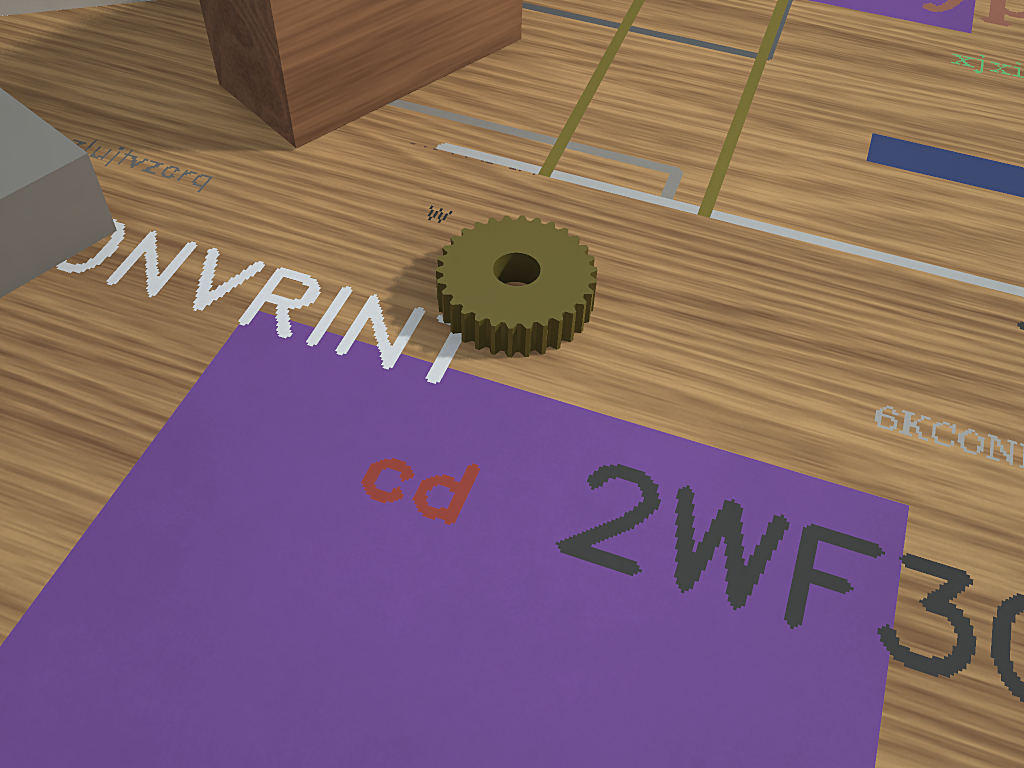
Operator: I need the width of the gear. (Unit: centimeters) A rough figure will do. Tell me briefly.
Robot: 4 centimetres wide.
Operator: From where this photo was taken, how far away is the gear? (Unit: centimeters) A rough figure will do. Tell me briefly.
Robot: About 22 centimetres from the camera.
